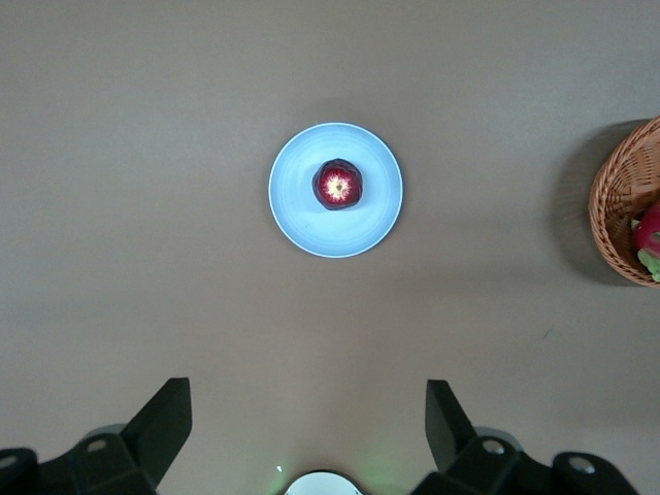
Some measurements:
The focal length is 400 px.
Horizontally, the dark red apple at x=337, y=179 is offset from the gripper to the right.
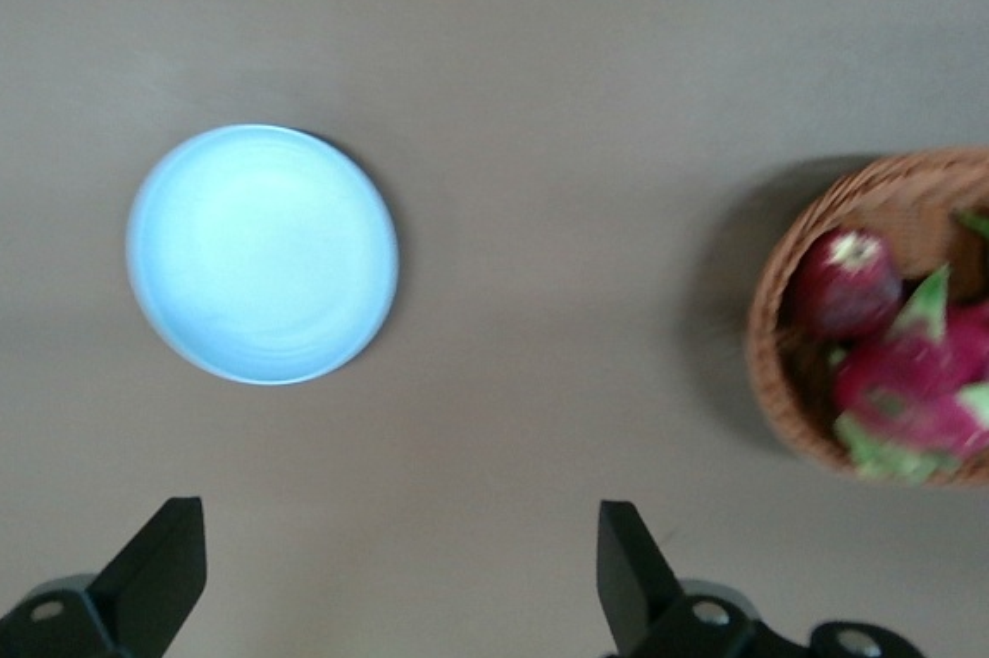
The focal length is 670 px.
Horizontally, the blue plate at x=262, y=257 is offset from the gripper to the left.
